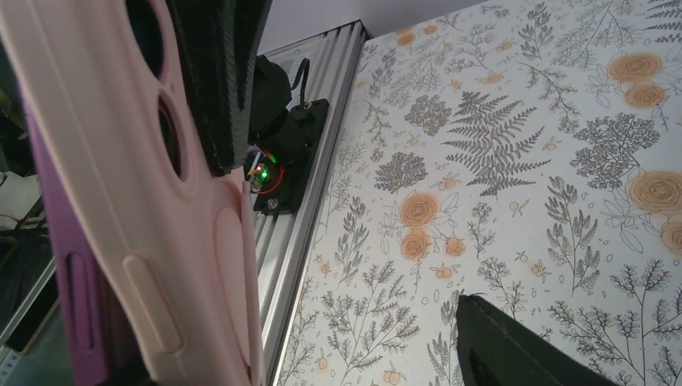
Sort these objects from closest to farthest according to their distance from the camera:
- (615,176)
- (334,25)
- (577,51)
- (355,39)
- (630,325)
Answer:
(630,325), (615,176), (577,51), (355,39), (334,25)

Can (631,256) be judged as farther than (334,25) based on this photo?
No

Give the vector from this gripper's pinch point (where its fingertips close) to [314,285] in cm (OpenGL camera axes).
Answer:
(-3.1, -6.2, -27.4)

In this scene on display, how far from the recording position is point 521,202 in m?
0.315

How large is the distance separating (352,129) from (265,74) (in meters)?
0.143

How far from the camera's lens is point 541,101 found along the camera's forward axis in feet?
1.196

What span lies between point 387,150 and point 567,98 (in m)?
0.197

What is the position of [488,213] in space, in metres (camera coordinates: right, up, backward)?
(0.137, -0.016, -0.324)

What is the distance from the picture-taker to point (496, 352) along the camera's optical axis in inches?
2.44

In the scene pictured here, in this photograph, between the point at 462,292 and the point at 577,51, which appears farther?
the point at 577,51

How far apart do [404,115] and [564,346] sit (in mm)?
305

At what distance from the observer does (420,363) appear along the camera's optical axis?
0.920ft

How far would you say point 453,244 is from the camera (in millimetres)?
324

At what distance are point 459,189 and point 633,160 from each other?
0.144m

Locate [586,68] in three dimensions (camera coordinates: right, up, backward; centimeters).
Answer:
(25.8, 13.4, -36.1)

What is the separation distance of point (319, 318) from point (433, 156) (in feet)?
0.704

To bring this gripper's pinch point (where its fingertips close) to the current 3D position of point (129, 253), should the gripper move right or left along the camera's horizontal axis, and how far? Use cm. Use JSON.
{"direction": "left", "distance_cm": 3.2}

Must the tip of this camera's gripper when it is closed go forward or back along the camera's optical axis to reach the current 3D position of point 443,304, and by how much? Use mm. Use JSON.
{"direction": "forward", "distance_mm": 203}

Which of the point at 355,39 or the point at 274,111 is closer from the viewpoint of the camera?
the point at 274,111

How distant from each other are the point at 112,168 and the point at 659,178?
0.366 meters

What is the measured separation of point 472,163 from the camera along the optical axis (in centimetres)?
36.2

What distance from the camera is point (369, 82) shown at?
525 mm

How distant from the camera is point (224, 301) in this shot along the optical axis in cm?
6.9

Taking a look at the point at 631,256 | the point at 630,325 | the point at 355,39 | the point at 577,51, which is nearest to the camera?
the point at 630,325

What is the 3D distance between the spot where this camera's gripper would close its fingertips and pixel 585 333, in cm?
23.4

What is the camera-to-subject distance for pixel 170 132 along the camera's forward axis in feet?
0.191

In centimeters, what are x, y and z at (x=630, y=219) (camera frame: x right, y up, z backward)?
(22.6, -1.9, -26.8)
